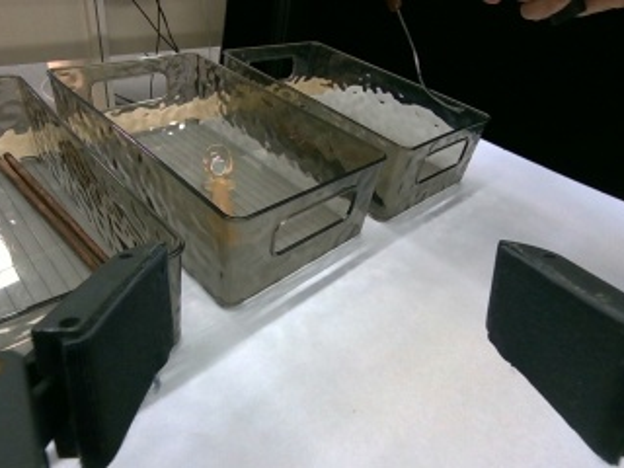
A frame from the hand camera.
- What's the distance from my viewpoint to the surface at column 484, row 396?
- Roughly 261mm.
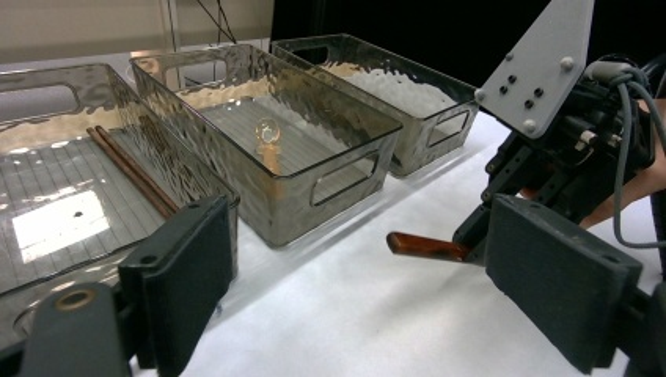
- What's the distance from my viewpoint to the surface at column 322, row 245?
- Roughly 295mm.
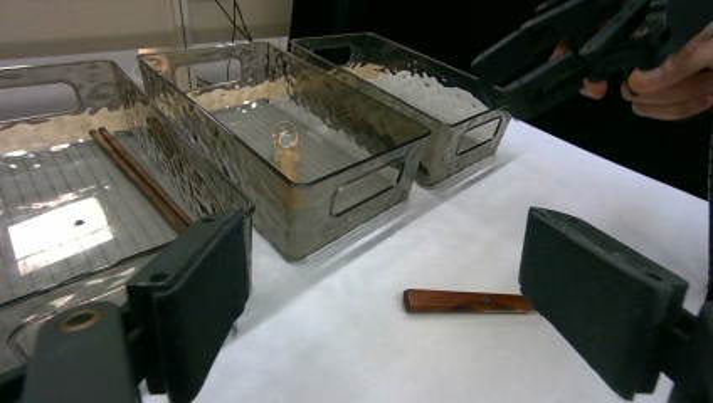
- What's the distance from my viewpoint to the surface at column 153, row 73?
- Roughly 337mm.
